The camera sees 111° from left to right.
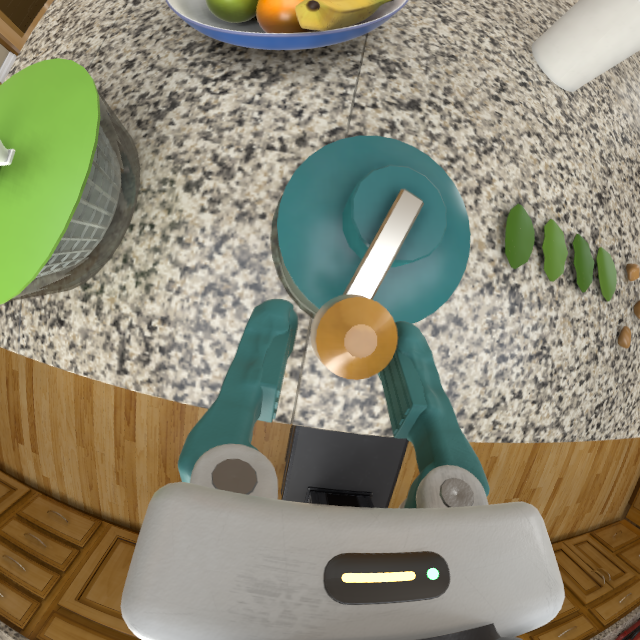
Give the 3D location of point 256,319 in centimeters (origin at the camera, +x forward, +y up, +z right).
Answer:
(10.5, 0.0, -2.1)

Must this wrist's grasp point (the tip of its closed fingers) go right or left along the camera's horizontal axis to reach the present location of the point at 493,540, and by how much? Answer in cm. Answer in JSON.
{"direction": "right", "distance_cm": 2.2}

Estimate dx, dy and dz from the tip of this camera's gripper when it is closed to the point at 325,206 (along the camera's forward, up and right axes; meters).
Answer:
(0.044, 0.066, -0.004)

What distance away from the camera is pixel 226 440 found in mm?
69

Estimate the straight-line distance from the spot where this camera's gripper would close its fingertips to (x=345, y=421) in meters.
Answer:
0.251

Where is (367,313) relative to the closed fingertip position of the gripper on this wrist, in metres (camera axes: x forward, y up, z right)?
(-0.025, 0.008, 0.008)

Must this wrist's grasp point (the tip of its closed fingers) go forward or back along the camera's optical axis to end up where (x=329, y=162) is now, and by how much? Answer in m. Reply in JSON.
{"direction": "forward", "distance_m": 0.045}

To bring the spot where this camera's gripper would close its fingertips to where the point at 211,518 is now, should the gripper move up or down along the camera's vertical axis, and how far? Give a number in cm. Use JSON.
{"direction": "down", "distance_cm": 2.1}

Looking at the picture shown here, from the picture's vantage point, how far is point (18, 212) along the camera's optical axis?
17.3 cm

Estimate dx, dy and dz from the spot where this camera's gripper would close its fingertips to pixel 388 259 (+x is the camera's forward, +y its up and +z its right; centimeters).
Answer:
(1.3, 3.2, 2.2)

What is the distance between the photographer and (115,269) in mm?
315

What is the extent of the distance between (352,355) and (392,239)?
0.063 m

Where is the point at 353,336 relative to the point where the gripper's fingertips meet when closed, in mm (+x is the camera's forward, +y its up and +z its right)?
(-27, 2, 3)

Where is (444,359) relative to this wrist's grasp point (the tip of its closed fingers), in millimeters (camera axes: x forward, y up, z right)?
(231, -38, 135)

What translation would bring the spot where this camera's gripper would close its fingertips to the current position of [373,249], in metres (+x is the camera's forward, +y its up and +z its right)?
(0.012, 0.036, 0.016)

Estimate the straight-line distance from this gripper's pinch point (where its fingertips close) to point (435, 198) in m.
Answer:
0.083

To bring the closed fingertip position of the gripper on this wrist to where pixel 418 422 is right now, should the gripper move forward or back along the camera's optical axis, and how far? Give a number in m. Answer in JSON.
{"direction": "back", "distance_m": 0.032}

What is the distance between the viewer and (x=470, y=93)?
333mm

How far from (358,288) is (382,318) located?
0.126 feet
